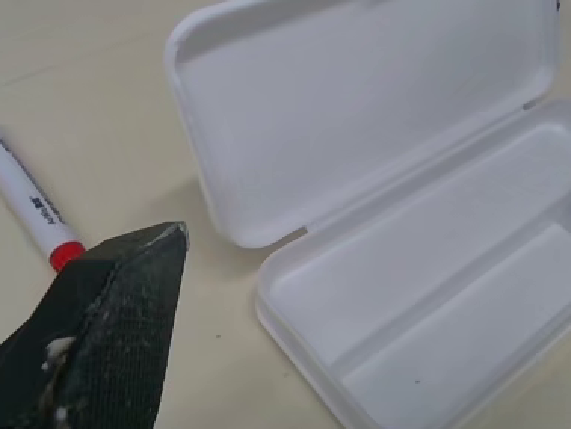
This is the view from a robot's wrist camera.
Operator: What's the distance from my viewpoint to point column 425, row 142?
A. 26.4 centimetres
B. 16.7 centimetres
Robot: A. 26.4 centimetres
Operator: Say the depth of point column 98, row 272.
A. 13.4 centimetres
B. 7.7 centimetres
C. 23.4 centimetres
D. 4.4 centimetres
Robot: B. 7.7 centimetres
Operator: Depth reading at point column 388, row 179?
A. 16.0 centimetres
B. 26.0 centimetres
Robot: B. 26.0 centimetres
Operator: Which sits in front relative to the camera, point column 24, row 95 or point column 388, row 396?
A. point column 24, row 95
B. point column 388, row 396
Robot: B. point column 388, row 396
Operator: What's the distance to point column 422, row 138 from the camera position?
A. 18.1 centimetres
B. 26.3 centimetres
C. 12.4 centimetres
Robot: B. 26.3 centimetres
Operator: From where this photo was taken, how far away is point column 58, row 163?
A. 29.0 centimetres
B. 55.7 centimetres
C. 15.1 centimetres
D. 7.9 centimetres
Robot: A. 29.0 centimetres
Operator: How long would a straight line from point column 422, row 138 to point column 388, row 179 be?
A. 10.8 centimetres
B. 2.4 centimetres
C. 5.1 centimetres
Robot: B. 2.4 centimetres
